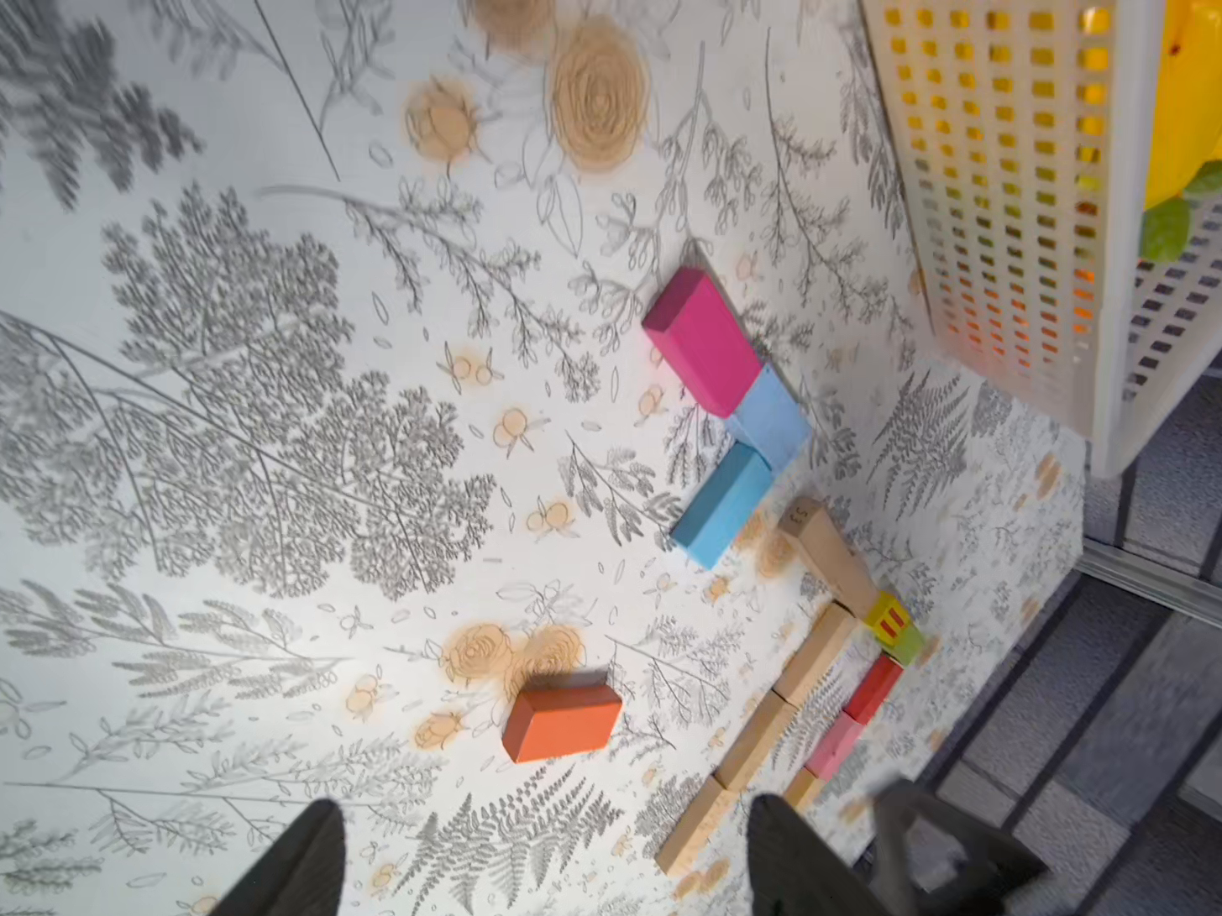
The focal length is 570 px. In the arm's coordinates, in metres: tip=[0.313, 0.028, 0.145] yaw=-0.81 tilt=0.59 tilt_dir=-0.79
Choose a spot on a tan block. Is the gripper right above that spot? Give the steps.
Tan block: at (824, 645)
Spot straight below the gripper: (325, 512)
Offset right in the image ≈ 0.317 m
Offset up in the image ≈ -0.185 m
Image right, in the arm's axes = (cos(yaw), sin(yaw)) = (cos(-0.81), sin(-0.81)) = (0.689, -0.724)
Image up, in the arm's axes = (-sin(yaw), cos(yaw)) = (0.724, 0.689)
Move = offset right × image right + offset up × image up = 0.317 × (0.689, -0.724) + (-0.185) × (0.724, 0.689) = (0.084, -0.357) m
New position = tip + move = (0.313, 0.028) + (0.084, -0.357) = (0.397, -0.329) m
Distance to move = √(0.084² + (-0.357)²) = 0.367 m
Lined up (within 0.02 m)? 0.367 ≥ 0.02, so no
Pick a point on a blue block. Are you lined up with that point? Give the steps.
Blue block: at (723, 505)
Spot straight below the gripper: (325, 512)
Offset right in the image ≈ 0.182 m
Offset up in the image ≈ -0.041 m
Image right, in the arm's axes = (cos(yaw), sin(yaw)) = (cos(-0.81), sin(-0.81)) = (0.689, -0.724)
Image up, in the arm's axes = (-sin(yaw), cos(yaw)) = (0.724, 0.689)
Move = offset right × image right + offset up × image up = 0.182 × (0.689, -0.724) + (-0.041) × (0.724, 0.689) = (0.096, -0.160) m
New position = tip + move = (0.313, 0.028) + (0.096, -0.160) = (0.409, -0.132) m
Distance to move = √(0.096² + (-0.160)²) = 0.187 m
Lined up (within 0.02 m)? 0.187 ≥ 0.02, so no
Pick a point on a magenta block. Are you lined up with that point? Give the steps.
Magenta block: at (694, 330)
Spot straight below the gripper: (325, 512)
Offset right in the image ≈ 0.145 m
Offset up in the image ≈ 0.044 m
Image right, in the arm's axes = (cos(yaw), sin(yaw)) = (cos(-0.81), sin(-0.81)) = (0.689, -0.724)
Image up, in the arm's axes = (-sin(yaw), cos(yaw)) = (0.724, 0.689)
Move = offset right × image right + offset up × image up = 0.145 × (0.689, -0.724) + 0.044 × (0.724, 0.689) = (0.132, -0.075) m
New position = tip + move = (0.313, 0.028) + (0.132, -0.075) = (0.445, -0.047) m
Distance to move = √(0.132² + (-0.075)²) = 0.152 m
Lined up (within 0.02 m)? 0.152 ≥ 0.02, so no
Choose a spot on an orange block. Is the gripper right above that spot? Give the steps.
Orange block: at (560, 722)
Spot straight below the gripper: (325, 512)
Offset right in the image ≈ 0.087 m
Offset up in the image ≈ -0.127 m
Image right, in the arm's axes = (cos(yaw), sin(yaw)) = (cos(-0.81), sin(-0.81)) = (0.689, -0.724)
Image up, in the arm's axes = (-sin(yaw), cos(yaw)) = (0.724, 0.689)
Move = offset right × image right + offset up × image up = 0.087 × (0.689, -0.724) + (-0.127) × (0.724, 0.689) = (-0.032, -0.150) m
New position = tip + move = (0.313, 0.028) + (-0.032, -0.150) = (0.281, -0.122) m
Distance to move = √((-0.032)² + (-0.150)²) = 0.153 m
Lined up (within 0.02 m)? 0.153 ≥ 0.02, so no
